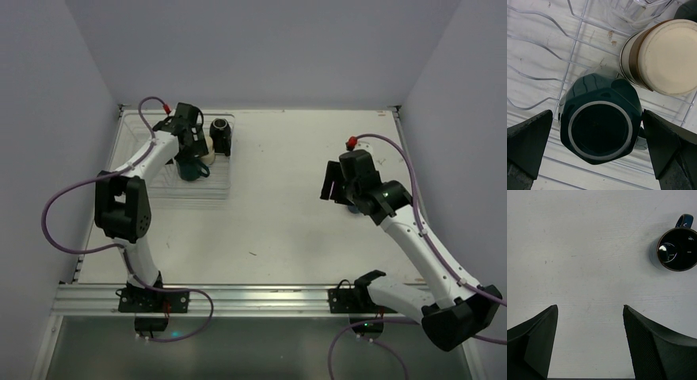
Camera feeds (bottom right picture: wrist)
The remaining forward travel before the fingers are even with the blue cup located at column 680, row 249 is 14.5 centimeters.
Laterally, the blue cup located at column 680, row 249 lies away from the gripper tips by 15.8 centimeters to the right.
